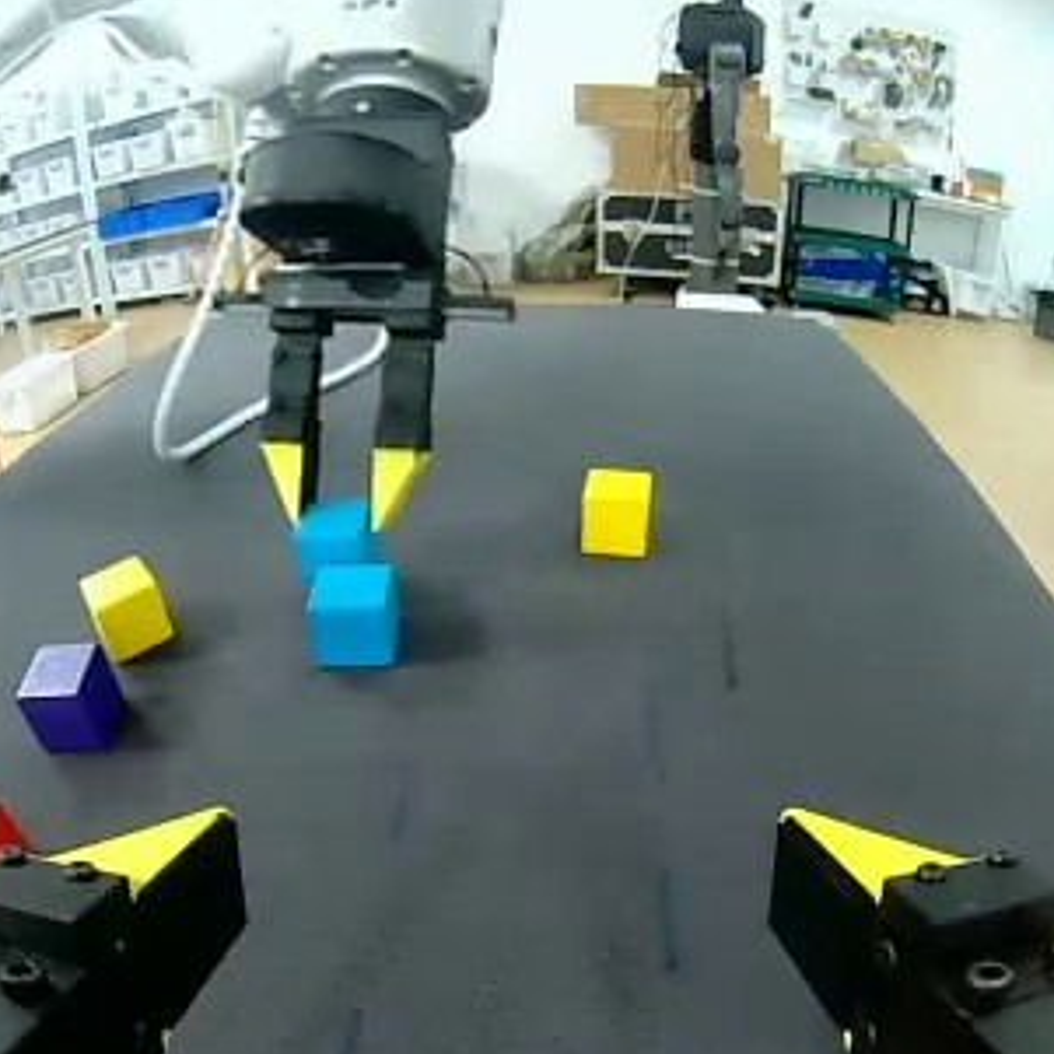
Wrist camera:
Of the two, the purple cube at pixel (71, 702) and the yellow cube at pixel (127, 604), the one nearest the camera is the purple cube.
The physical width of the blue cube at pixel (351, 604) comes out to 0.03 m.
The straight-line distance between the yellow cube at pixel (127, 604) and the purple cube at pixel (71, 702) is 0.06 m.
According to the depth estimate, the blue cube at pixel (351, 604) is 0.27 m from the camera.
